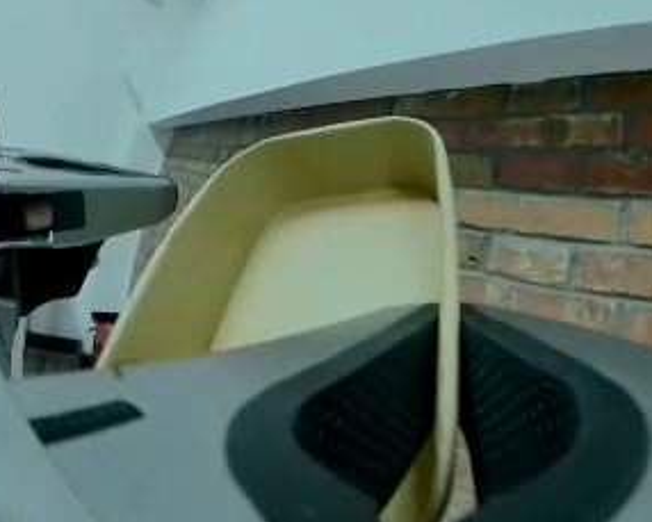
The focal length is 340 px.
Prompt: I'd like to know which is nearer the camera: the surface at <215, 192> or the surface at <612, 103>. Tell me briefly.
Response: The surface at <215, 192> is the nearer one.

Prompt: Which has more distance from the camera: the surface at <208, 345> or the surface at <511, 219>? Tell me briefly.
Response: Probably the surface at <511, 219>.

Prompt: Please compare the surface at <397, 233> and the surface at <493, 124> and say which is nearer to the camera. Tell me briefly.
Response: I'd say the surface at <397, 233>.

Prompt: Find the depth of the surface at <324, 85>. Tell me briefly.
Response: Roughly 0.557 m from the viewpoint.

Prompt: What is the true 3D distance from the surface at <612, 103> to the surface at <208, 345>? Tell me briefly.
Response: Approximately 0.456 m.

